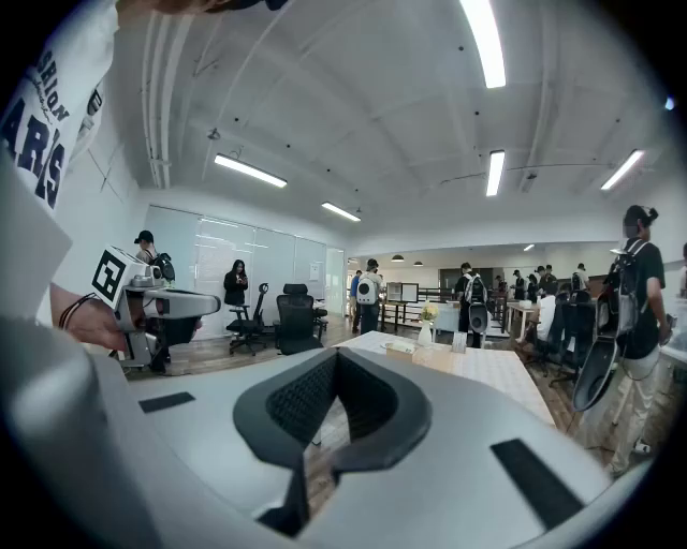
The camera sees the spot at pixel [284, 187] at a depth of 3.73 m.
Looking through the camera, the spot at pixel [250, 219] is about 3.27 m away.
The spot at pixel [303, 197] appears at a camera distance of 4.24 m.
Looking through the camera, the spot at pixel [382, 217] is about 4.82 m away.
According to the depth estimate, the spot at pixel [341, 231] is 5.36 m from the camera.
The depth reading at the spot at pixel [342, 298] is 5.47 m.
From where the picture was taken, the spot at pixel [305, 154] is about 2.83 m away.
